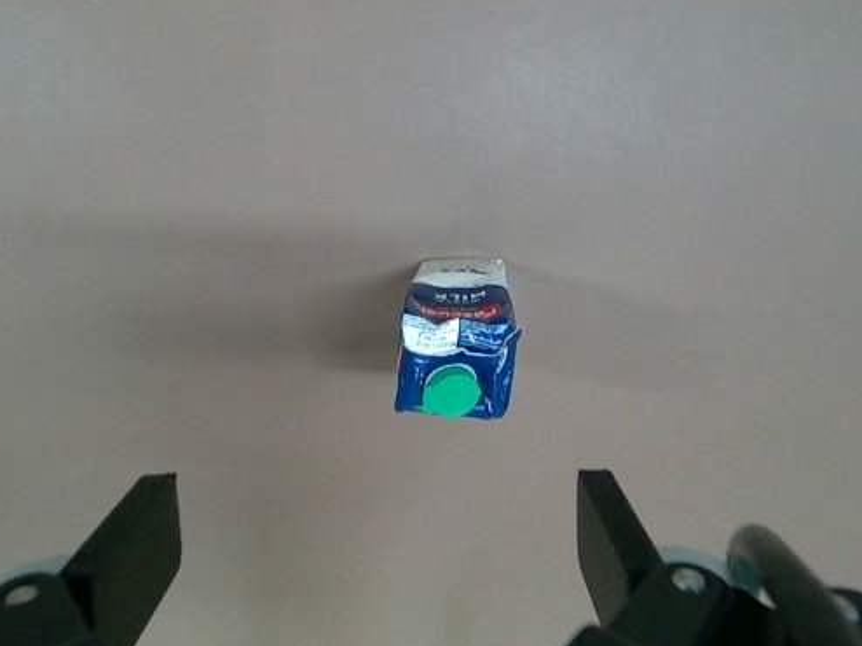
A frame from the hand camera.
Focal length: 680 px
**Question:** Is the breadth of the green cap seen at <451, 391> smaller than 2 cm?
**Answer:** no

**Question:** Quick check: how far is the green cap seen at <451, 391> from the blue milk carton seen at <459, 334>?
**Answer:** Just about 3.5 cm.

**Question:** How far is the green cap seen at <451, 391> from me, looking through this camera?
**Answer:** Around 40.1 cm.

